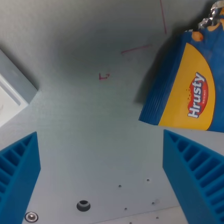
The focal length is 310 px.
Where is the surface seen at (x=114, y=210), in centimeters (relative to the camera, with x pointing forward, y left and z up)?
(41.6, -0.3, -13.1)

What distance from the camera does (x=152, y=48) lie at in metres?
0.338

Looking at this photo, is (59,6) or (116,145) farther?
(116,145)

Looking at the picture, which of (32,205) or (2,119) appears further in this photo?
(32,205)

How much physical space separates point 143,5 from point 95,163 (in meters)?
0.190

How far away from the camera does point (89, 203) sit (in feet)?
1.344

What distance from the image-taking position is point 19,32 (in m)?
0.322

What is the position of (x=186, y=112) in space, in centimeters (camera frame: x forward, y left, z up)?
(33.0, -7.7, 0.0)

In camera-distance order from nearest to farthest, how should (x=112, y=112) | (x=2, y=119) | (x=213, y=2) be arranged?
(x=2, y=119) → (x=213, y=2) → (x=112, y=112)

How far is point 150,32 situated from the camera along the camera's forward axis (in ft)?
1.086

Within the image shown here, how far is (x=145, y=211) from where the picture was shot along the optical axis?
1.379ft

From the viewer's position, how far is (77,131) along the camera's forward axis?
0.370 metres

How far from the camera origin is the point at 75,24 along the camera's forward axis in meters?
0.323

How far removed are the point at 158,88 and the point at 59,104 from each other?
0.369 feet

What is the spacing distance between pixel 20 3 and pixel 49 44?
47mm

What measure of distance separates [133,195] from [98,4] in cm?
23.7

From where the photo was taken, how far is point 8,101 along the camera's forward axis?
0.298 meters
